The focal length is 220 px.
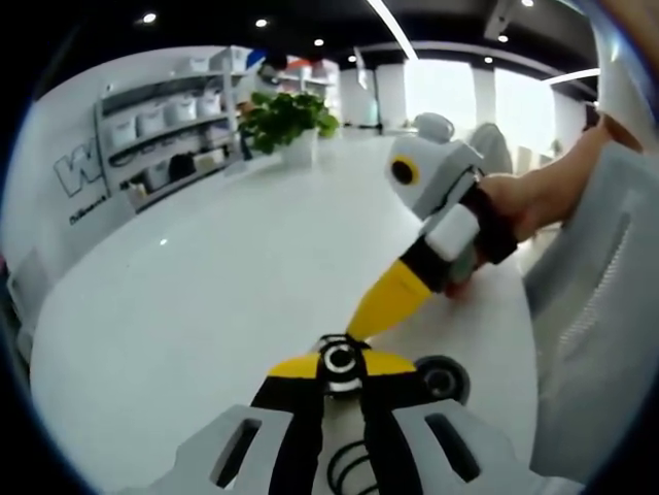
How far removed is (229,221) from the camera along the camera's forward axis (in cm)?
37.5

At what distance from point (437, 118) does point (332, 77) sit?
4651 millimetres

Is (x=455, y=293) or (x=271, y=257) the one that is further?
(x=271, y=257)

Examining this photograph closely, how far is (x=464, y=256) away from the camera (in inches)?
5.44

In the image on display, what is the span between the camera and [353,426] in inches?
3.83

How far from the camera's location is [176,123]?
1.325 meters

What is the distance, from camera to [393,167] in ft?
0.587

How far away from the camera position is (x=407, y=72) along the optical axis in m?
3.503

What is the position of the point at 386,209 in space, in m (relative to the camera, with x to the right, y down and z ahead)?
(0.079, -0.068, 0.337)

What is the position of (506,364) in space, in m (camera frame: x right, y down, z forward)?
(0.123, 0.081, 0.108)

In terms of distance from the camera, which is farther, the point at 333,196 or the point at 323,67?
the point at 323,67

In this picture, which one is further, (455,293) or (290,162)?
(290,162)

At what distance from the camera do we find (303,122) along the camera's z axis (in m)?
0.621

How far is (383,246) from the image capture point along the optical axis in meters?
0.250

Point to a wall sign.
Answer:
(76, 170)

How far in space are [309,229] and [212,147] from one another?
110.13 inches

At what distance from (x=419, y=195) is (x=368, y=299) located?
4.10 inches

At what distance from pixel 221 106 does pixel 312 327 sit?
2634 mm
